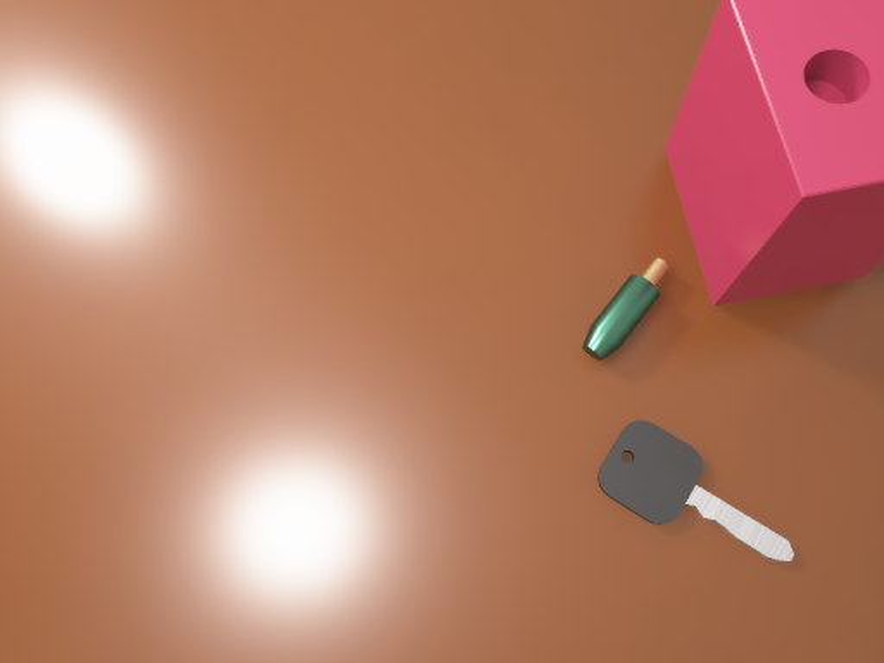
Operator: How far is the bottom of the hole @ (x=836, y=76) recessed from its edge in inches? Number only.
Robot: 0.5
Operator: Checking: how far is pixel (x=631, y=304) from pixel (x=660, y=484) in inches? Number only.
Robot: 2.3
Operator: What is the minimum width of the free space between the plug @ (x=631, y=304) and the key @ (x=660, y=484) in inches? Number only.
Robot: 0.9
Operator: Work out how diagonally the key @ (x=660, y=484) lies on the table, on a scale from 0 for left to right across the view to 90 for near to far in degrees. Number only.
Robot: 33
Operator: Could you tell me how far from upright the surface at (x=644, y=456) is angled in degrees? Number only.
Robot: 90
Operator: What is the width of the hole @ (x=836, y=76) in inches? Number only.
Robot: 0.6
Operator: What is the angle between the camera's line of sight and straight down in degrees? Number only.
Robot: 18
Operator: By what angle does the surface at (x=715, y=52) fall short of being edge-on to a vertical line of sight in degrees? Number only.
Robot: 0
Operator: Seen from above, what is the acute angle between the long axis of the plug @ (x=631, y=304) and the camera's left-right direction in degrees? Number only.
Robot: 51
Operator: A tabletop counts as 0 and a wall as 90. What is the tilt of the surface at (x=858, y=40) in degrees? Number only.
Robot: 0
